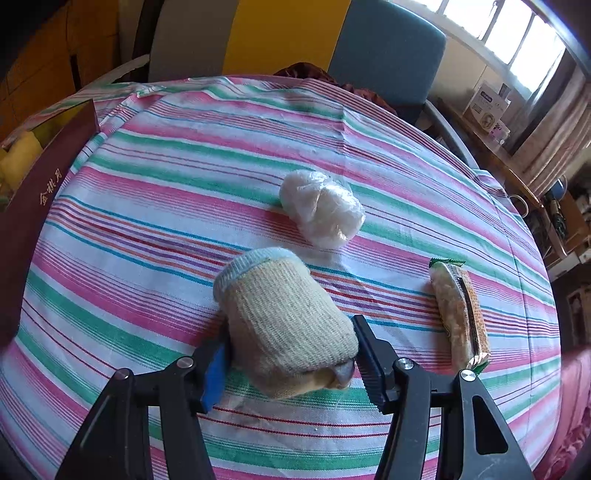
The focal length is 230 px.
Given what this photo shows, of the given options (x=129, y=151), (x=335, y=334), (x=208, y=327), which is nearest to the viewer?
(x=335, y=334)

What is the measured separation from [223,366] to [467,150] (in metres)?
0.715

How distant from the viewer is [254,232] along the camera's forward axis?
161 millimetres

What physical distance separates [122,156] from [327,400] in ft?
0.909

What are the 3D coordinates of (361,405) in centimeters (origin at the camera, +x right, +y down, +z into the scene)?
(4.2, 9.2, 11.6)

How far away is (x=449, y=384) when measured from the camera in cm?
6.5

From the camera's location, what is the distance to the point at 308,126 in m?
0.248

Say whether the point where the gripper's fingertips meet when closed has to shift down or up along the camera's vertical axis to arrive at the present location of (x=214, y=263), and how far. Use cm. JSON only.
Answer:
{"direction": "up", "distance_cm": 3.3}

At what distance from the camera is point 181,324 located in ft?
0.390

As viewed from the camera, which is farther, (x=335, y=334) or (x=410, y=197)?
(x=410, y=197)

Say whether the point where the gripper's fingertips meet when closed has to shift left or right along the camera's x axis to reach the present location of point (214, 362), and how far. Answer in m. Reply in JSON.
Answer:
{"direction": "left", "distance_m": 0.034}

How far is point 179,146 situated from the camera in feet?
0.618

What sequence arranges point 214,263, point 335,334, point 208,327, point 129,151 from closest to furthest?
point 335,334 < point 208,327 < point 214,263 < point 129,151

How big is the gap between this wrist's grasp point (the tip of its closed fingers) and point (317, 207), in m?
0.076

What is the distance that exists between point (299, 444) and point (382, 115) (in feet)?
1.405

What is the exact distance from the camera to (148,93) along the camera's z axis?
24.2 centimetres

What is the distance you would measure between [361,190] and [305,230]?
91mm

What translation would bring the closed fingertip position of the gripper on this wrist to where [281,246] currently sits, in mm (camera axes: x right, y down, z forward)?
(-10, -45, 31)

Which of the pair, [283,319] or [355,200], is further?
[355,200]

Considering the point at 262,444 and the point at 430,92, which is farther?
the point at 430,92

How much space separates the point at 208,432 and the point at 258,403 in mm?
35

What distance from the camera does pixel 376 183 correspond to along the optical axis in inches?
8.79

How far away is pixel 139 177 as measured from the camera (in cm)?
16.1

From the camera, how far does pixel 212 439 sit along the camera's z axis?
0.090m

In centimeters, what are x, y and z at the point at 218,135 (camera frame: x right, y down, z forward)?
(-8.1, -13.2, 20.7)

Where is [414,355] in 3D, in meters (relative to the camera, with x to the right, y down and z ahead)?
(0.089, 0.072, 0.140)

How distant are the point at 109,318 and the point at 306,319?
12.3 cm
